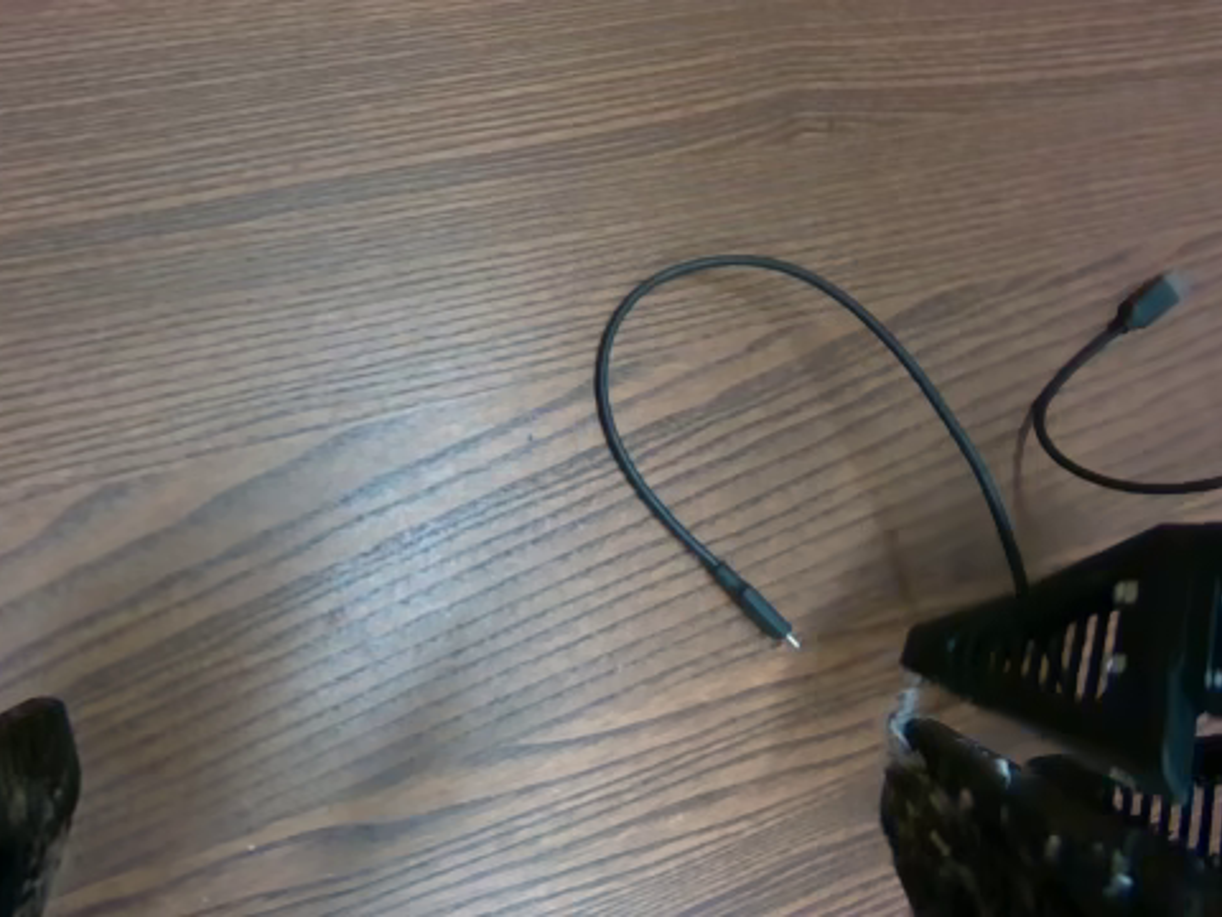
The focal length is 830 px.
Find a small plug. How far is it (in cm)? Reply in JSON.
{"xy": [1157, 296], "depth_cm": 37.6}
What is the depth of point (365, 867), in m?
0.267
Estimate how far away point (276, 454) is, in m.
0.284
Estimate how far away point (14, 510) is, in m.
0.263
